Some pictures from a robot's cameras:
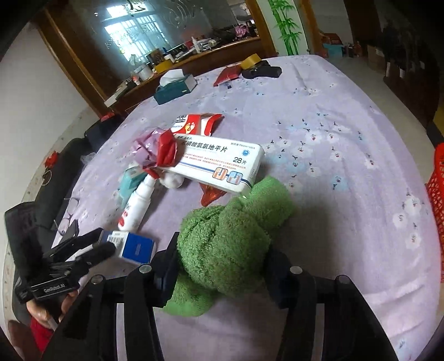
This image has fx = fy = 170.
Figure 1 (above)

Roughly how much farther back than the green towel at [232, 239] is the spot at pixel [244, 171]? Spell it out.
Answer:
fifty-three millimetres
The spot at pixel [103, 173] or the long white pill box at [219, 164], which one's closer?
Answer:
the long white pill box at [219, 164]
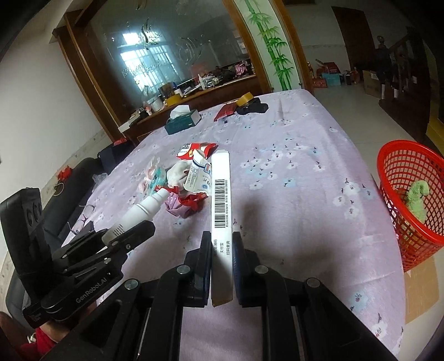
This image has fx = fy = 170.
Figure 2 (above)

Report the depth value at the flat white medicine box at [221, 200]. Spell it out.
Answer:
one hundred eighteen millimetres
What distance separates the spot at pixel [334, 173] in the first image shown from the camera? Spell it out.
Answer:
one hundred fifty-eight millimetres
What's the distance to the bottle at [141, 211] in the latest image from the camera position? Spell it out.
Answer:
one hundred seventy-two millimetres
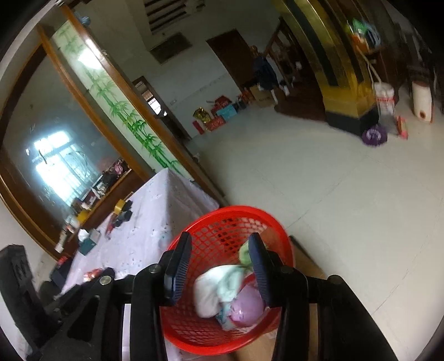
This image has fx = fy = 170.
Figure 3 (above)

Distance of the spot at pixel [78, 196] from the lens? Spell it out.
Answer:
one thousand eight millimetres
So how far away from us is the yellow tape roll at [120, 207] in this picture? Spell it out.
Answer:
six hundred seventy-one millimetres
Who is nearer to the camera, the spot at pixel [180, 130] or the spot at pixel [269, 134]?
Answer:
the spot at pixel [269, 134]
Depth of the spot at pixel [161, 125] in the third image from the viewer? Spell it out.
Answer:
eight hundred eighty millimetres
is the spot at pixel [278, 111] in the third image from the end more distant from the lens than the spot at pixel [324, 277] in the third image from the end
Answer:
yes
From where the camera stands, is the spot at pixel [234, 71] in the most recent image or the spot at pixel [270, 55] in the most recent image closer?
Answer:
the spot at pixel [270, 55] in the most recent image
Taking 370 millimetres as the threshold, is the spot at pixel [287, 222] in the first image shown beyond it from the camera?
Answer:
no
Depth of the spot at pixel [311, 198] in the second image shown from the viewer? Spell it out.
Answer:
two hundred seven millimetres
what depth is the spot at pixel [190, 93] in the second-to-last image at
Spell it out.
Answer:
nine hundred seventy-two millimetres
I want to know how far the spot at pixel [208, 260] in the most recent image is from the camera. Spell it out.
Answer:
two hundred ninety-one millimetres
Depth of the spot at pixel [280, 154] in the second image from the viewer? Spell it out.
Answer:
three hundred four millimetres
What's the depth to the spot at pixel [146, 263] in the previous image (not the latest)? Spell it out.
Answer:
two hundred forty-one millimetres
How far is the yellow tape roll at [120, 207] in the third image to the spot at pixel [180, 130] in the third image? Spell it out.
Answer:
three thousand nine hundred six millimetres
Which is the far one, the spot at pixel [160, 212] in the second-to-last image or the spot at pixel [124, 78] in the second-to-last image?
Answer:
the spot at pixel [124, 78] in the second-to-last image
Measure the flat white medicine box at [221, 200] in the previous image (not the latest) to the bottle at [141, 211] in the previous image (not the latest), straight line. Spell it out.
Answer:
one hundred two millimetres
